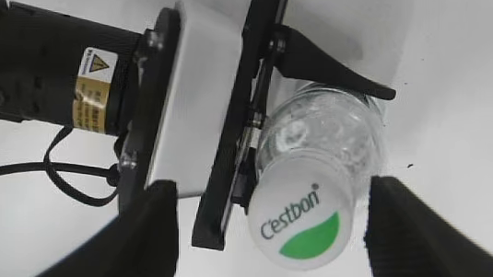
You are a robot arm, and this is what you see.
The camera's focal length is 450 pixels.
How wide is the white cap at (301, 202), so I know how far to open the claw? In m, please.
=> 0.030 m.
From where this photo was taken, how far away is the bottle at (318, 154)? In m, please.
=> 0.140 m.
How far into the scene is the white cap at (301, 202), counting from the camera? In m, please.
=> 0.129 m.
Could you work out the distance between the white cap at (301, 202) and the bottle at (318, 154)? In m, please.
=> 0.018 m.
